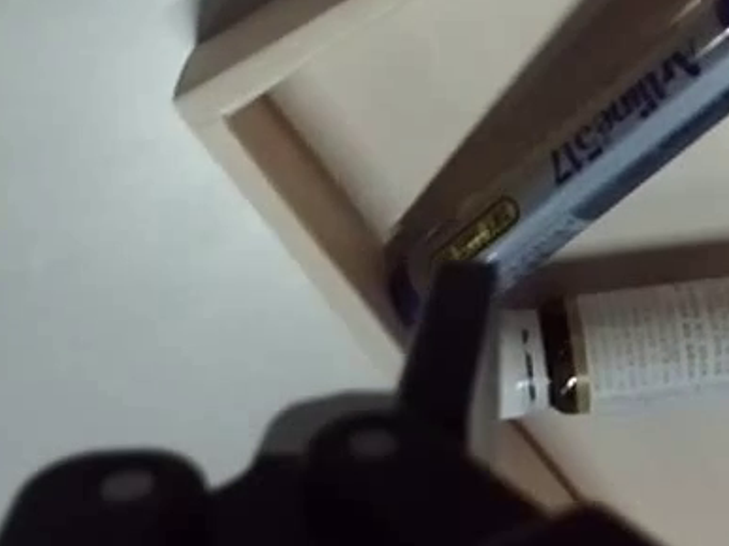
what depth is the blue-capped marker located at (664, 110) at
23.0 centimetres
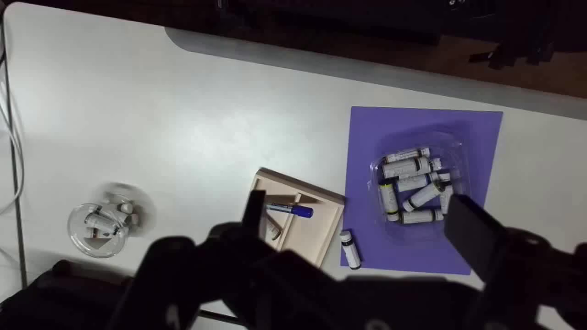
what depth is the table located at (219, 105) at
63.4 centimetres
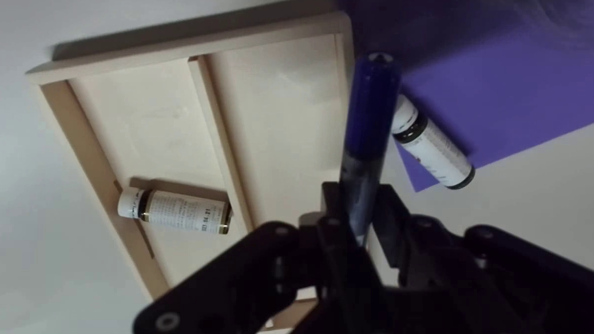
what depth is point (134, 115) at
23.7 centimetres
